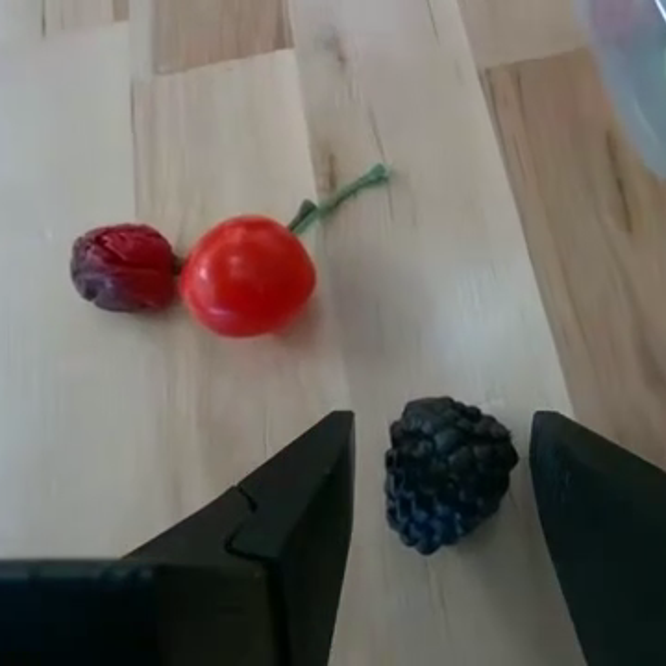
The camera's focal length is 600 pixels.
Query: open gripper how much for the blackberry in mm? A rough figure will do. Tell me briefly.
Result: Maybe 21 millimeters.
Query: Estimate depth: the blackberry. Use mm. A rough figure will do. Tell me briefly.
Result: I'd estimate 98 millimeters.
